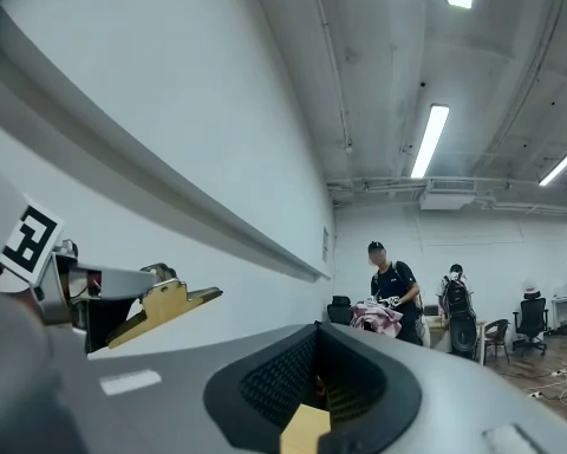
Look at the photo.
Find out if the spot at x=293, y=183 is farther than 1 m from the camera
Yes.

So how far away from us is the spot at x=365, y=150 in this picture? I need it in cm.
About 222.4 cm.

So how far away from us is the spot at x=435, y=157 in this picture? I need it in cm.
About 192.0 cm.

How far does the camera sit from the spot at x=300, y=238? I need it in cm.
About 163.0 cm.

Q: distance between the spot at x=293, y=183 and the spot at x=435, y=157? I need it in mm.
About 2201 mm.

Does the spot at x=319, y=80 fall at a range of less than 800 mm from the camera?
No.

